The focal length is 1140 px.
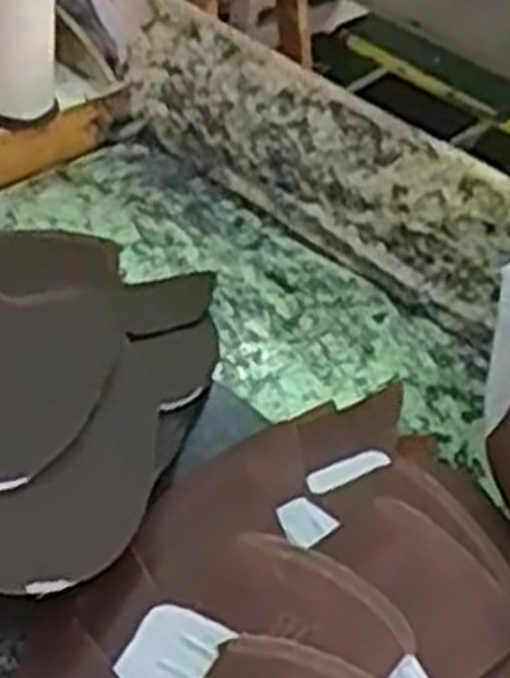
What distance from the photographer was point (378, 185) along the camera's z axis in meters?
0.73

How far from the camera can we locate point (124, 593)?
48.4cm

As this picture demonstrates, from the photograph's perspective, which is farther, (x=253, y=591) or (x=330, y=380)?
(x=330, y=380)

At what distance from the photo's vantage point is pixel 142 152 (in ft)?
2.74

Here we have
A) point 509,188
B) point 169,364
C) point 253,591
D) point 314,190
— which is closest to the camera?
point 253,591

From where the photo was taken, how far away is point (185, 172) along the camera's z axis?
2.673 feet

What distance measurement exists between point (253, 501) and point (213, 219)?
0.973ft

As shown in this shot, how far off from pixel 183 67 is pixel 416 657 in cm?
46.2

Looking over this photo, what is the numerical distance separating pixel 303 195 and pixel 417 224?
0.269 ft

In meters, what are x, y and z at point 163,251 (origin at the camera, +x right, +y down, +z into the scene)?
(-0.060, -0.056, 0.751)

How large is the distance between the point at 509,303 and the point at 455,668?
19.5 centimetres

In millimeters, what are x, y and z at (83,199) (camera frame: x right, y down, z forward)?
(-115, -92, 776)

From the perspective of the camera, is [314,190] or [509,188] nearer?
[509,188]

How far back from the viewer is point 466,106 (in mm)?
2121

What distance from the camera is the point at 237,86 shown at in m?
0.77

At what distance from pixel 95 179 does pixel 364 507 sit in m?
0.37

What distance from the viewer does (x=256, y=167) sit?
788mm

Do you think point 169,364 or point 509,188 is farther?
point 509,188

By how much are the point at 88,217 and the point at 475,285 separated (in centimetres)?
24.8

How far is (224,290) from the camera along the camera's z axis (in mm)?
725

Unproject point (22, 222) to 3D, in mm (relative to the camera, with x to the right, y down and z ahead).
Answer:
(-150, -75, 743)

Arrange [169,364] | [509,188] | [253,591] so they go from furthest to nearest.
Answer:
[509,188]
[169,364]
[253,591]

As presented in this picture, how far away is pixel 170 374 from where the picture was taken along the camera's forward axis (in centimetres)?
59.1
